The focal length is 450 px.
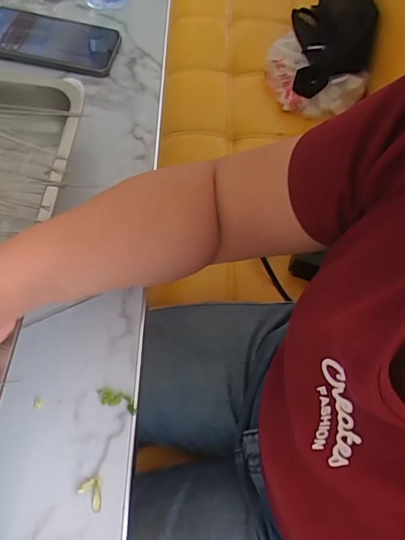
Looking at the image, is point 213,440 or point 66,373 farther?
point 213,440

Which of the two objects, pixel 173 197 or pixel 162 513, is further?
pixel 162 513

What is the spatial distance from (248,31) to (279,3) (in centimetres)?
22.1

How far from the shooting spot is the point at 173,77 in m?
0.967

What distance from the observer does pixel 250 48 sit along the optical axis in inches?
45.02

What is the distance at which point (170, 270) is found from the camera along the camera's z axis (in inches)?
14.72

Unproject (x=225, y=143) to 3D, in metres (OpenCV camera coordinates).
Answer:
(0.047, -0.263, 0.946)

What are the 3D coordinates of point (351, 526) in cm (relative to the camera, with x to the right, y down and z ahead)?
(8.0, 13.9, 24.2)

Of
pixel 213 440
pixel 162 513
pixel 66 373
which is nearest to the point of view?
pixel 66 373

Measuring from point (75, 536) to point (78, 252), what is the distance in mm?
200

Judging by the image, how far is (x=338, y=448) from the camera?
27.3cm

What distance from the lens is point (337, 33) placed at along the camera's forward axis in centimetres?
92.8

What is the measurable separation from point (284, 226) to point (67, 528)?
0.278m

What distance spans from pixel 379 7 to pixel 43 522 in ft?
3.364

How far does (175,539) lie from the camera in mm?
478

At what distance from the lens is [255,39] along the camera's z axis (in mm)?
1139

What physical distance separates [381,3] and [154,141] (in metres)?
0.692

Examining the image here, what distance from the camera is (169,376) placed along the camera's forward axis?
55.7cm

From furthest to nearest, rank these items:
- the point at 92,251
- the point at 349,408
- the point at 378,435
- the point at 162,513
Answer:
the point at 162,513, the point at 92,251, the point at 349,408, the point at 378,435

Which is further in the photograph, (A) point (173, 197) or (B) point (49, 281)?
(A) point (173, 197)

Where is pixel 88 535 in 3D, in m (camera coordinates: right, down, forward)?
(-0.080, 0.188, 0.307)

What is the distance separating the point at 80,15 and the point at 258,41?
69.3cm

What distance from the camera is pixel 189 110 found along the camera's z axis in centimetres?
105.3
